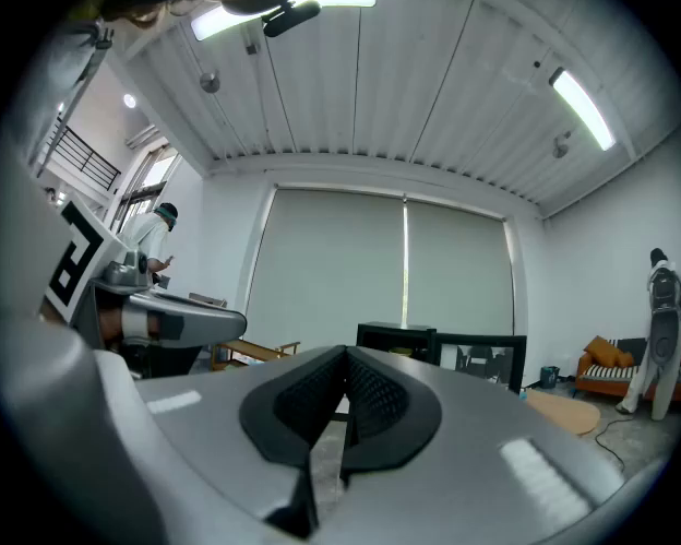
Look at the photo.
Query: please estimate depth for the point at (366, 232)
In metres, please.
Result: 1.90
Query: Can you tell how far the point at (250, 210) is from the camera? In metres, please.
Result: 1.81
Query: How far away does the point at (281, 272) sit from the point where this was shot? In metres, please.
Result: 1.83
Query: Find the real distance, not the image one, between the fridge near (395, 343) and the point at (250, 210). In metres, please.
Result: 2.06
Query: How far apart, point to point, are the point at (449, 357) and the point at (478, 193)? In metres, please.
Result: 2.31
Query: the point at (449, 357) further than 0.26 metres from cam
Result: Yes
Query: how far behind the fridge near (395, 343), depth-wise, is the point at (478, 193)? In metres, please.
Result: 0.85
